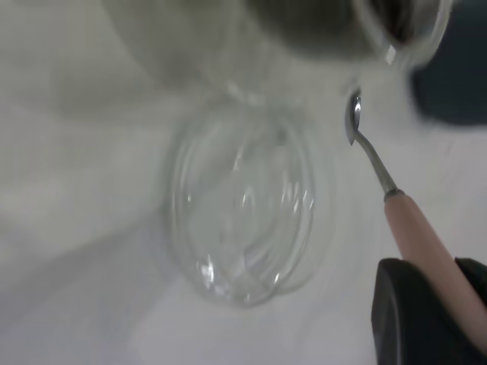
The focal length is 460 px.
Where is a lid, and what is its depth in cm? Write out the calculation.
Pixel: (243, 209)
Edge pixels: (239, 305), (244, 107)
Size in pixels = √((244 − 239)² + (305 − 107)²) = 198 px
True size ≈ 9.1 cm
Depth = focal length × true size ÷ size in pixels = 460 × 9.1 ÷ 198 = 21.1 cm
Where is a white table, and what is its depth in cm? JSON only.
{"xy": [68, 190], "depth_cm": 15.2}
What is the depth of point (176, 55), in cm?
18.4
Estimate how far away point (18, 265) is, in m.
0.14
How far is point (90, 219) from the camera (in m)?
0.16
